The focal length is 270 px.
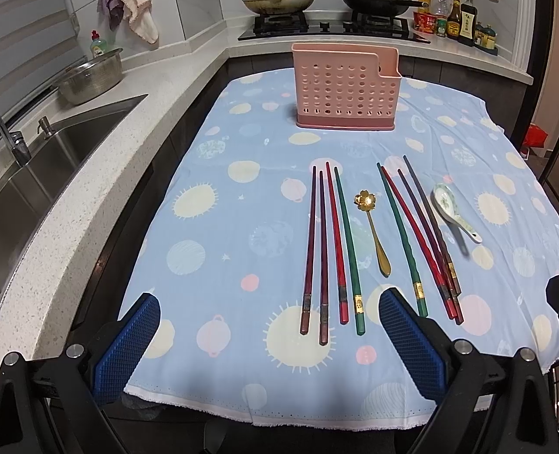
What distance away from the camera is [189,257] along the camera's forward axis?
0.30 metres

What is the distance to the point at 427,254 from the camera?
272 mm

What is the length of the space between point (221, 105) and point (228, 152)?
199 millimetres

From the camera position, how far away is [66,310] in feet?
0.70

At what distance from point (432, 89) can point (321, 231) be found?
1.851 ft

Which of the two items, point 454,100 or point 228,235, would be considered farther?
point 454,100

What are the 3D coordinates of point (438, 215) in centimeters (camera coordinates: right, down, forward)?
(21.2, -1.3, 31.1)

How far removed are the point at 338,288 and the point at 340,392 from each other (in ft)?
0.34

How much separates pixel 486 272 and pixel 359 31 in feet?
3.21

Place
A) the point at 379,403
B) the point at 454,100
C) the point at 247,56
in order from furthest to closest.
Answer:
1. the point at 247,56
2. the point at 454,100
3. the point at 379,403

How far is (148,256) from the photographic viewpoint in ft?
1.00

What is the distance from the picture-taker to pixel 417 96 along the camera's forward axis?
534 millimetres

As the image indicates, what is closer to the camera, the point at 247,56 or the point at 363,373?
the point at 363,373

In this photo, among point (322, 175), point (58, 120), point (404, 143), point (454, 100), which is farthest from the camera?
point (58, 120)

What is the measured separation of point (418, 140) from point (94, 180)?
53.2 cm

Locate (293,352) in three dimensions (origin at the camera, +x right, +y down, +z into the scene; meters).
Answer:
(0.014, 0.114, 0.224)

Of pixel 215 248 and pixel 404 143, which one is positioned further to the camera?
pixel 404 143

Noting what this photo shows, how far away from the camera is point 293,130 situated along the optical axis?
454 mm

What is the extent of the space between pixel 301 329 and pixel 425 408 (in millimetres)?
145

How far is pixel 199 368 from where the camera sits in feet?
0.72

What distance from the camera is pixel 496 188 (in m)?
0.33

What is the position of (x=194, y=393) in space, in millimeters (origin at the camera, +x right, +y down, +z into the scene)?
(-76, 155, 203)

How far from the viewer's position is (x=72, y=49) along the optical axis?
634 mm
